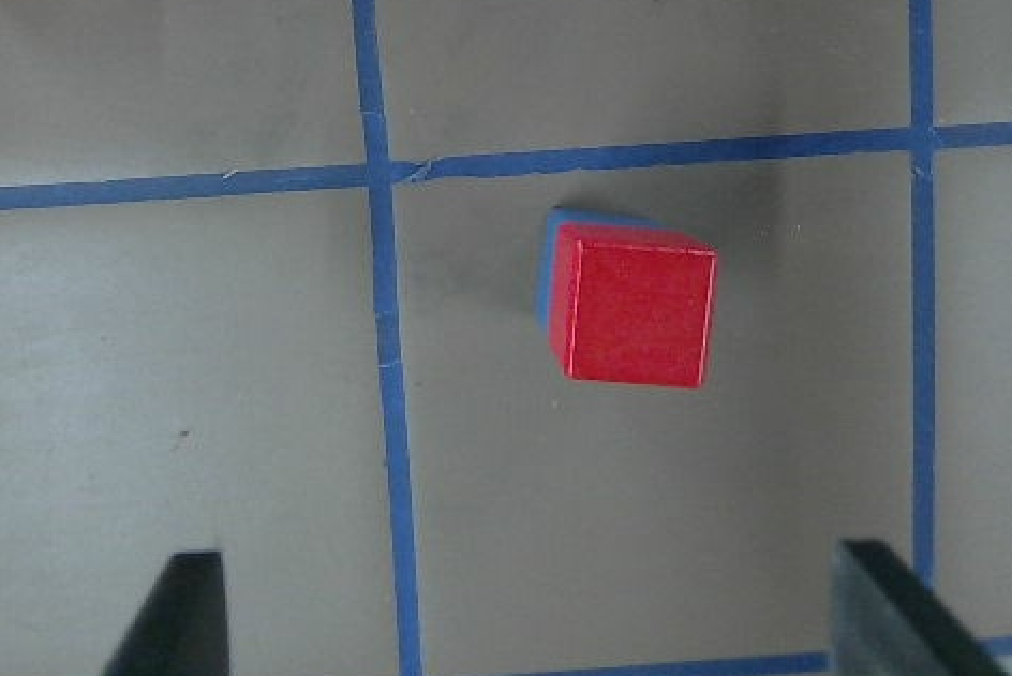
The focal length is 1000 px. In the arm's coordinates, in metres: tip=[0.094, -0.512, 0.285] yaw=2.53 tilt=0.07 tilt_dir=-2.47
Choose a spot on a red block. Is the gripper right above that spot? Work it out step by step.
Red block: pixel (631, 303)
Where the gripper would land: (464, 314)
Gap right in the picture ≈ 0.055 m
Gap up in the picture ≈ 0.016 m
Picture right, in the arm's axes = (cos(yaw), sin(yaw)) = (cos(2.53), sin(2.53)) = (-0.819, 0.574)
Picture up, in the arm's axes = (-sin(yaw), cos(yaw)) = (-0.574, -0.819)
Move = gap right * picture right + gap up * picture up = 0.055 * (-0.819, 0.574) + 0.016 * (-0.574, -0.819) = (-0.054, 0.018) m
New position = tip + move = (0.094, -0.512) + (-0.054, 0.018) = (0.040, -0.494) m
Length of the move = sqrt((-0.054)^2 + 0.018^2) = 0.057 m
Lined up (within 0.02 m)? 0.057 >= 0.02, so no
